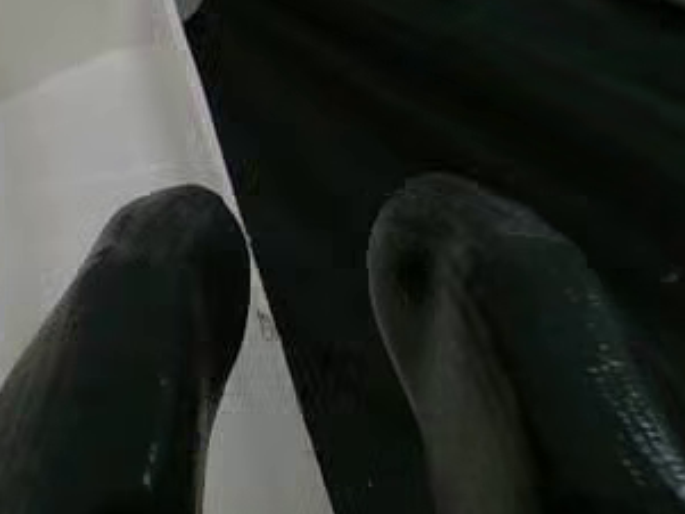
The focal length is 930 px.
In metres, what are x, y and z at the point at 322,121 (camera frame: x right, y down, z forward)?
(-0.006, -0.036, 0.244)

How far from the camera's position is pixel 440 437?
8.7cm

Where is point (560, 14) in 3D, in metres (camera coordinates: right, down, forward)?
(0.065, -0.073, 0.281)

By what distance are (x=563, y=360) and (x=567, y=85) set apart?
0.678 ft

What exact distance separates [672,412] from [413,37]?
0.218 meters

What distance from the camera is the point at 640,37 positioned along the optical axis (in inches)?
10.80

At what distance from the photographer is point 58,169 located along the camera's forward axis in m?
0.217

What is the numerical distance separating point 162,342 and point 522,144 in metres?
0.192

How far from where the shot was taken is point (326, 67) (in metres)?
0.261

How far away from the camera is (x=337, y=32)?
27.3 cm

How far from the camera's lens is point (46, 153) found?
22.0 centimetres

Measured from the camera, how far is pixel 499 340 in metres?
0.070

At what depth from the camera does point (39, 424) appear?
0.063 meters

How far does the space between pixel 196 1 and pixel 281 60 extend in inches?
1.34

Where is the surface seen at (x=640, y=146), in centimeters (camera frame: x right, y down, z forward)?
(7.6, -2.9, 24.8)

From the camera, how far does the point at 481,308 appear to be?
0.073 metres

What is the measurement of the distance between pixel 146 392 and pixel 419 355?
3.3 cm
